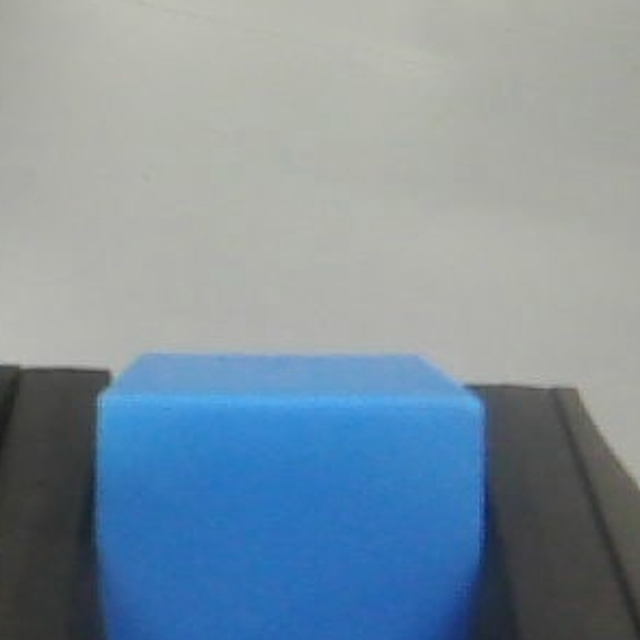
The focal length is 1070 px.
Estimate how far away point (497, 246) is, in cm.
150.4
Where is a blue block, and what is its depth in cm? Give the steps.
Position in the image: (293, 565)
Edge pixels: (100, 571), (480, 571)
Size in pixels = 480 − 100 = 380 px
Physical size ≈ 3.6 cm
Depth = focal length × physical size ÷ size in pixels = 1070 × 3.6 ÷ 380 = 10.1 cm
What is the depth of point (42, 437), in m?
0.106
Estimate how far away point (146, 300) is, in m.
1.370
